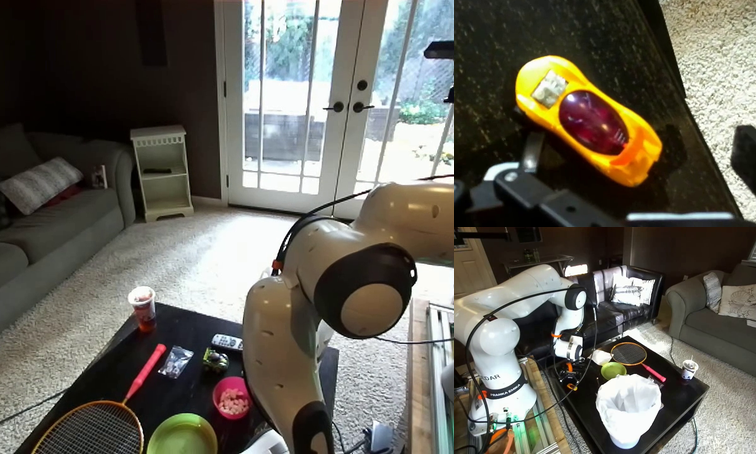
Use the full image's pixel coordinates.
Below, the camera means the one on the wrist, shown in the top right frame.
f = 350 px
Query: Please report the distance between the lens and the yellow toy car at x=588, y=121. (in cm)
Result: 14.7
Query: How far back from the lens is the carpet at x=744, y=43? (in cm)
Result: 71.4
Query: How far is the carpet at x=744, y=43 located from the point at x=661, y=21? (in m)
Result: 0.293
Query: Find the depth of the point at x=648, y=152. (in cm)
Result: 15.8
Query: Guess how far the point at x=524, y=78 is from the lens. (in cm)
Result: 15.0
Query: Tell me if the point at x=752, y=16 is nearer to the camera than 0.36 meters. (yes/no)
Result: no
